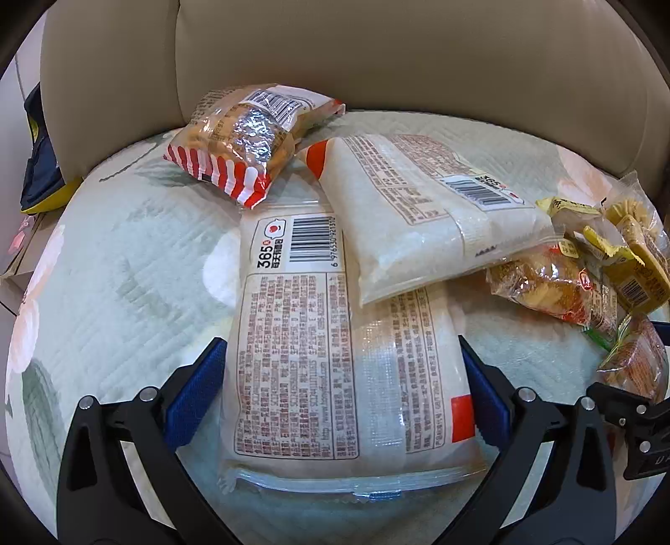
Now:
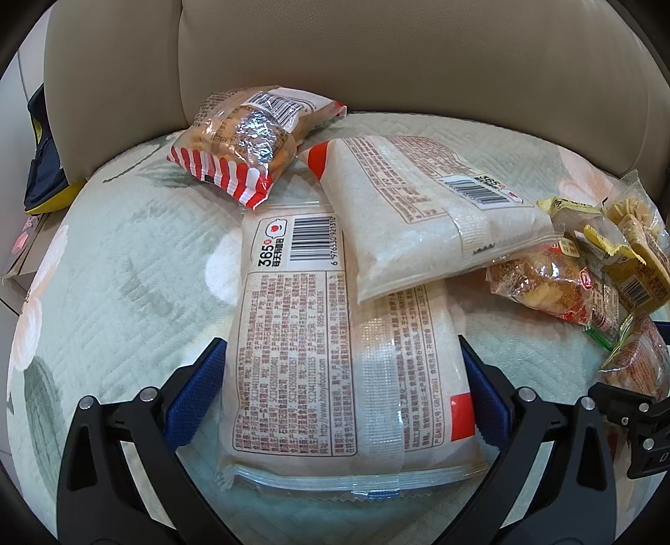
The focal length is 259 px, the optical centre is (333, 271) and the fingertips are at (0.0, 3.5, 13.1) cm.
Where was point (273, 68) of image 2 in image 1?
[271, 65]
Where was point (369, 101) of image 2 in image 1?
[369, 99]
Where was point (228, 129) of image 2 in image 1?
[226, 128]
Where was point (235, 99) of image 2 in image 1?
[232, 97]
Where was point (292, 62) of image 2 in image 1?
[291, 56]
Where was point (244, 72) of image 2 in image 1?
[242, 68]
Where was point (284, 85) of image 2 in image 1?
[282, 83]
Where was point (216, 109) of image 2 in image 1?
[213, 107]
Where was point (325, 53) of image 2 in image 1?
[325, 47]
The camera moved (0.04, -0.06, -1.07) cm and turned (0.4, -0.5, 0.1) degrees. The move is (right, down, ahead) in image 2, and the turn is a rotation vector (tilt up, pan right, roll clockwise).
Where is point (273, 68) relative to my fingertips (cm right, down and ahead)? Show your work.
In image 1: (271, 65)
Lens distortion: too large to triangulate
Estimated depth: about 19.4 cm
Right of the camera: about -6.0 cm
Down from the camera: about -20.2 cm
From the fingertips = (right, down, depth) - fingertips = (-6.0, -20.2, 19.4) - (0.0, 3.5, 13.1) = (-6.0, -23.7, 6.3) cm
Is that point where the fingertips would close? no
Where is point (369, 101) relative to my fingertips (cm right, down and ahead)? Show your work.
In image 1: (369, 99)
Lens distortion: too large to triangulate
Estimated depth: about 22.6 cm
Right of the camera: about 3.8 cm
Down from the camera: about -17.7 cm
From the fingertips = (right, down, depth) - fingertips = (3.8, -17.7, 22.6) - (0.0, 3.5, 13.1) = (3.8, -21.2, 9.5) cm
Is that point where the fingertips would close? no
